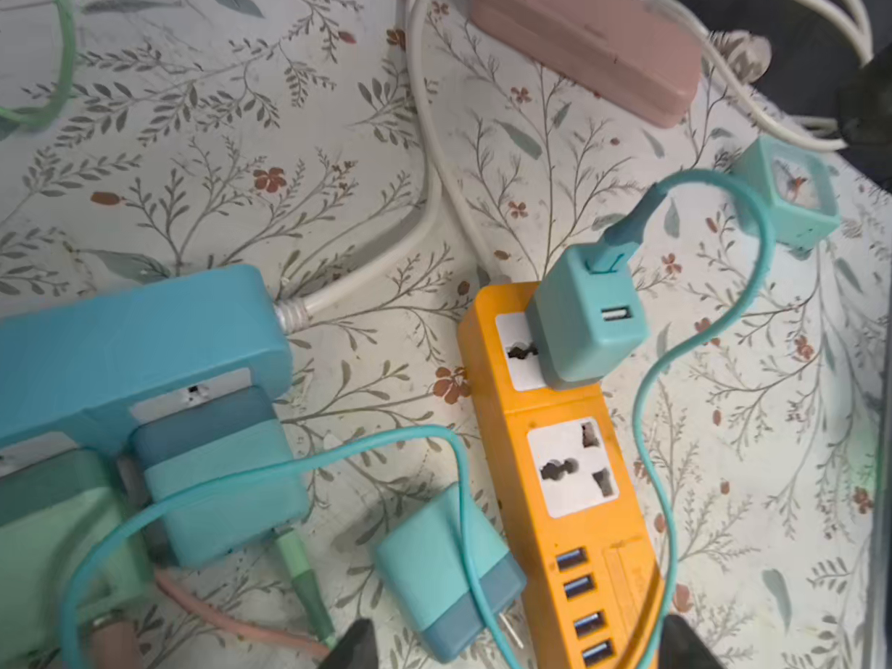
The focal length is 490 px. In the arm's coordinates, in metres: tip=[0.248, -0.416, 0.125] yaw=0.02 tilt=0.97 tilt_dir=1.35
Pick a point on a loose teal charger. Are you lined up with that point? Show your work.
Loose teal charger: pixel (442, 576)
Spot straight below the gripper: (435, 633)
Gap right in the image ≈ 0.000 m
Gap up in the image ≈ 0.016 m
Image right, in the arm's axes = (cos(yaw), sin(yaw)) = (cos(0.02), sin(0.02)) = (1.000, 0.020)
Image up, in the arm's axes = (-sin(yaw), cos(yaw)) = (-0.020, 1.000)
Move = gap right * image right + gap up * image up = 0.000 * (1.000, 0.020) + 0.016 * (-0.020, 1.000) = (0.000, 0.016) m
Goal = tip + move = (0.248, -0.416) + (0.000, 0.016) = (0.248, -0.400) m
Distance to move = sqrt(0.000^2 + 0.016^2) = 0.016 m
Lined up (within 0.02 m)? 0.016 < 0.02, so yes
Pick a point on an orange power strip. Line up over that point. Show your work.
Orange power strip: pixel (563, 487)
Spot straight below the gripper: (435, 633)
Gap right in the image ≈ 0.047 m
Gap up in the image ≈ 0.047 m
Image right, in the arm's axes = (cos(yaw), sin(yaw)) = (cos(0.02), sin(0.02)) = (1.000, 0.020)
Image up, in the arm's axes = (-sin(yaw), cos(yaw)) = (-0.020, 1.000)
Move = gap right * image right + gap up * image up = 0.047 * (1.000, 0.020) + 0.047 * (-0.020, 1.000) = (0.046, 0.048) m
Goal = tip + move = (0.248, -0.416) + (0.046, 0.048) = (0.294, -0.368) m
Distance to move = sqrt(0.046^2 + 0.048^2) = 0.066 m
Lined up to begin with (within 0.02 m)? 0.066 >= 0.02, so no
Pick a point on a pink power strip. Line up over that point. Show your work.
Pink power strip: pixel (579, 29)
Spot straight below the gripper: (435, 633)
Gap right in the image ≈ 0.066 m
Gap up in the image ≈ 0.321 m
Image right, in the arm's axes = (cos(yaw), sin(yaw)) = (cos(0.02), sin(0.02)) = (1.000, 0.020)
Image up, in the arm's axes = (-sin(yaw), cos(yaw)) = (-0.020, 1.000)
Move = gap right * image right + gap up * image up = 0.066 * (1.000, 0.020) + 0.321 * (-0.020, 1.000) = (0.060, 0.322) m
Goal = tip + move = (0.248, -0.416) + (0.060, 0.322) = (0.308, -0.094) m
Distance to move = sqrt(0.060^2 + 0.322^2) = 0.328 m
Lined up to begin with (within 0.02 m)? 0.328 >= 0.02, so no
